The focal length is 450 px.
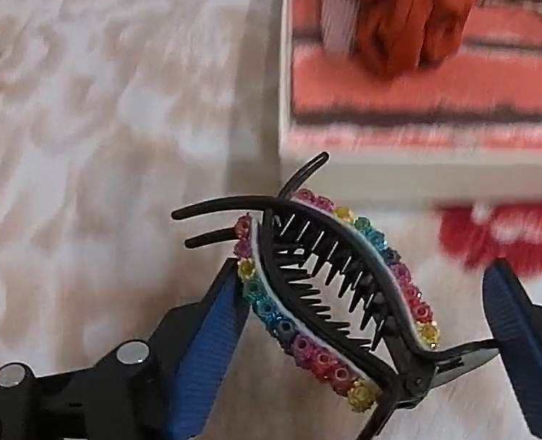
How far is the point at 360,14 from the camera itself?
0.252 metres

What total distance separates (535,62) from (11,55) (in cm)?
38.5

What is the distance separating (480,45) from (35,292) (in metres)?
0.302

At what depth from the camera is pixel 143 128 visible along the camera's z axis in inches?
8.97

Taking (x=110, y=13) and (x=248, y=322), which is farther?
(x=110, y=13)

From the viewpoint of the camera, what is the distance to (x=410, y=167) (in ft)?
0.558

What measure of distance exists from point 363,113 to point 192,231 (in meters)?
0.108

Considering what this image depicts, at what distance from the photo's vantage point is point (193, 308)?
95mm

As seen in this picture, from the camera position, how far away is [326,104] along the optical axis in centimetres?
23.2

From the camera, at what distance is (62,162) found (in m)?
0.219

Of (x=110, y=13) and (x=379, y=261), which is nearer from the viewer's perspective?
(x=379, y=261)

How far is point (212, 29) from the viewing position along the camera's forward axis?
0.911 ft

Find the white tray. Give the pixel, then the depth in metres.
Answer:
(510, 176), 0.173 metres

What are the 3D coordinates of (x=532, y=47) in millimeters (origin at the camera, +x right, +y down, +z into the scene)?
(185, -122, 262)

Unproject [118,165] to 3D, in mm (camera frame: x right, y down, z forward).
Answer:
(-77, -25, 215)

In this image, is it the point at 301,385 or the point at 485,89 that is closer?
the point at 301,385

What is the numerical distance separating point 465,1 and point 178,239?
0.190 m

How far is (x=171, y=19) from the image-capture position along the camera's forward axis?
289 mm
